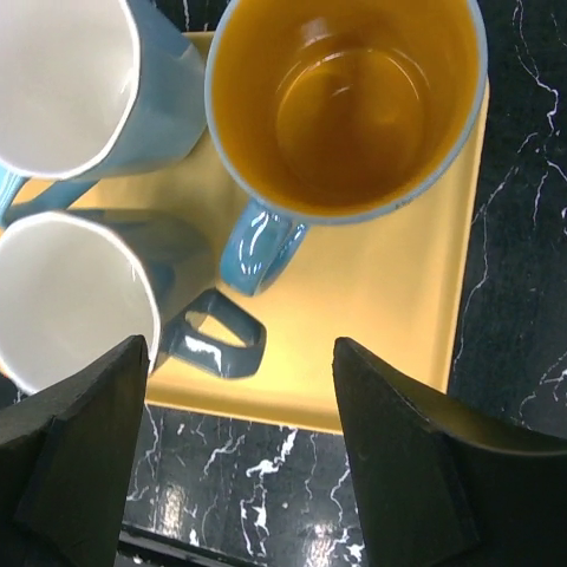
Does reaching the pale blue mug at (39, 71) mean moving the hand left or right?
=> Left
Give me the fingertip distance to the grey mug at (63, 301).
=> ~10.0 centimetres
how much do we shift the wrist sideways to center the fingers on the orange-lined mug at (346, 100)
=> 5.6 centimetres right
Does the TCP fall short of the pale blue mug at (39, 71) after 20 centimetres along its heading? Write 1 for yes and 0 for no.
=> 0
